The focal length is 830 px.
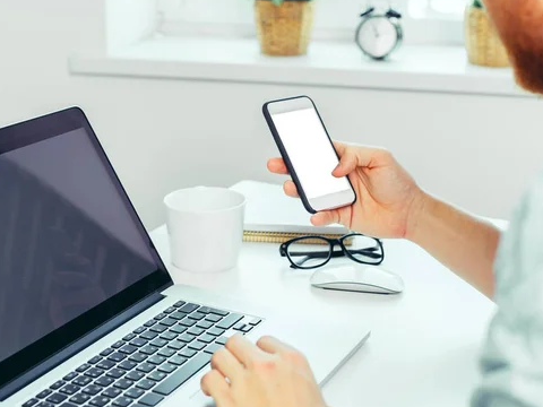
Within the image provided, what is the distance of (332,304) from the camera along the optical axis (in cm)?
95

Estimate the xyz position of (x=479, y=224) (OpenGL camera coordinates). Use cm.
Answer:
(25, -3, -102)

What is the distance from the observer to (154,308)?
0.88 meters

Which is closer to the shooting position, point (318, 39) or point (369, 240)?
point (369, 240)

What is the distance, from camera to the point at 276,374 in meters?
0.68

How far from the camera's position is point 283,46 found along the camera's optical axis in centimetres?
169

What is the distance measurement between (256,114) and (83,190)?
0.81 m

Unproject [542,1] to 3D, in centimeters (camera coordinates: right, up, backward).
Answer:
(20, 15, -60)

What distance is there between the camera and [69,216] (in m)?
0.85

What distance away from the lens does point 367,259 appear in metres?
1.10

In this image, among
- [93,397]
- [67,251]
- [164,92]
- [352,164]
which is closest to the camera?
[93,397]

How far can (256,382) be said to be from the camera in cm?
68

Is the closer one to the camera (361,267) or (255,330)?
(255,330)

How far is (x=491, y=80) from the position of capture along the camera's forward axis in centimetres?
156

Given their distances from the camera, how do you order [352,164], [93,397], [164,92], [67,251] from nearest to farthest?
[93,397] → [67,251] → [352,164] → [164,92]

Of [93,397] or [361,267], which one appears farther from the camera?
[361,267]

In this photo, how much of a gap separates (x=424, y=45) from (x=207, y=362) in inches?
49.6

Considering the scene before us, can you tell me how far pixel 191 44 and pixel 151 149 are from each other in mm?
270

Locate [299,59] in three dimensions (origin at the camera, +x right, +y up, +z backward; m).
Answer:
(0.06, 0.29, -1.69)

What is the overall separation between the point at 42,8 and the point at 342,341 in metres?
1.14

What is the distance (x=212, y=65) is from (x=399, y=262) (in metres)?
0.71

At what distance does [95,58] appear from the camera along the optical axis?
1.67 metres

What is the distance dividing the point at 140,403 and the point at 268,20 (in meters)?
1.14
